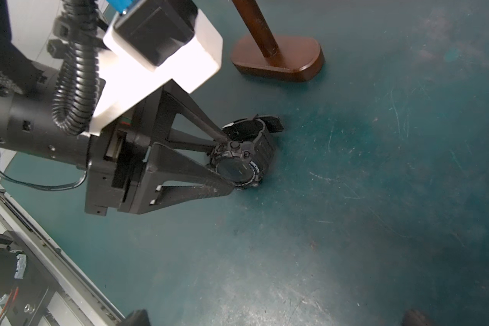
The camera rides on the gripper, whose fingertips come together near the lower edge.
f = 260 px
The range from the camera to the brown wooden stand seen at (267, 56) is 30.3cm.
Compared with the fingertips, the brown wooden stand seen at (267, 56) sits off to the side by 0.8cm to the left.
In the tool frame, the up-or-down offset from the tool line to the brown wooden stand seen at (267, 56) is 7.1cm up.
